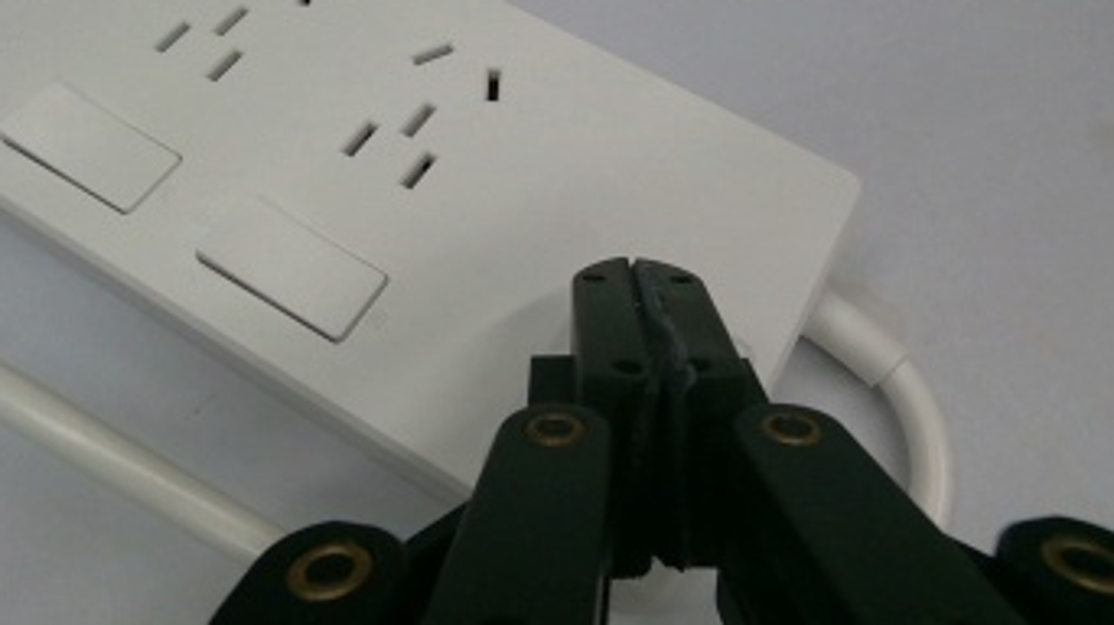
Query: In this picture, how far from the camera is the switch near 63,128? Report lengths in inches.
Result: Around 4.8 in.
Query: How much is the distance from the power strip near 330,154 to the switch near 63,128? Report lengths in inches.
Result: Roughly 1.8 in in a straight line.
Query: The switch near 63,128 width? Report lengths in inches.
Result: Looks like 0.6 in.
